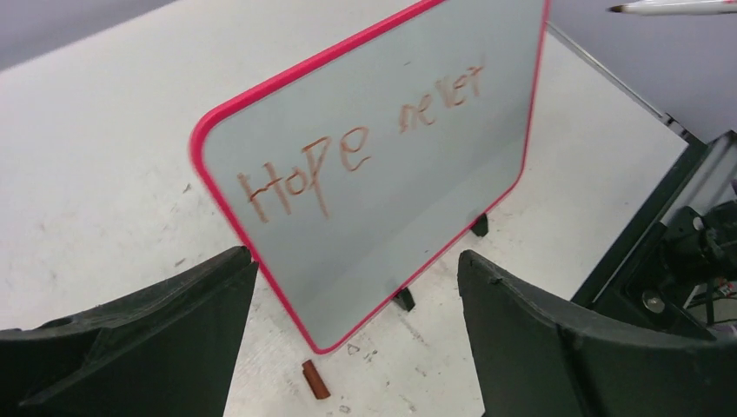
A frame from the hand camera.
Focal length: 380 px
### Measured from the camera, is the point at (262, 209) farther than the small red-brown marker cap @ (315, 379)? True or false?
False.

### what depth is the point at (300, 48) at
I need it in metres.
0.571 metres.

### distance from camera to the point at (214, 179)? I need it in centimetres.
21.4 centimetres.

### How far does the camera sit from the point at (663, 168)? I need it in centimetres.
59.1 centimetres.

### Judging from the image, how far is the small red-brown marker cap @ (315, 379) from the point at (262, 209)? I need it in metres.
0.222 metres.

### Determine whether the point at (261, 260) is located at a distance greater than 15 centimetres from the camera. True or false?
True.

